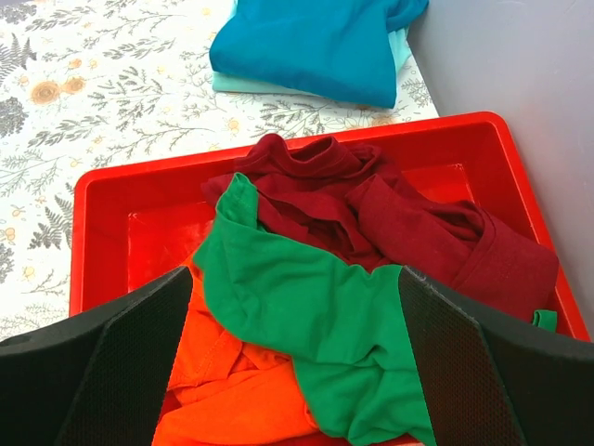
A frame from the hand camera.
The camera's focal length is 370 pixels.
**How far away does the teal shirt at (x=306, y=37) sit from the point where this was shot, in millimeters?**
It's roughly 430 millimeters from the lens.

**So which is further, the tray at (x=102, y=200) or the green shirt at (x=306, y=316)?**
That would be the tray.

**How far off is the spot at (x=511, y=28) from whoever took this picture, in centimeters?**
The depth is 35.0 centimeters.

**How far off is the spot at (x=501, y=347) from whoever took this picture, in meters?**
About 0.074 meters from the camera.

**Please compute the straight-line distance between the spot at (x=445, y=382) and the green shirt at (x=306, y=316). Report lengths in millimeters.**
Roughly 208 millimeters.

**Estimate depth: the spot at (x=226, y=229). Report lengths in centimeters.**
Roughly 29.8 centimeters from the viewpoint.

